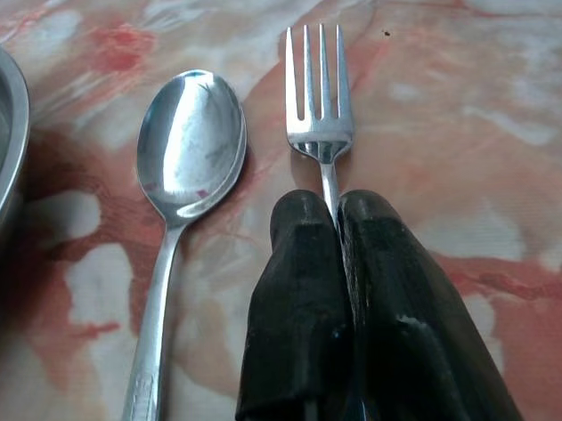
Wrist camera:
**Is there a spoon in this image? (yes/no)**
Yes

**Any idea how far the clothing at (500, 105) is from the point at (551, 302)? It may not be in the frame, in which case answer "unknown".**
unknown

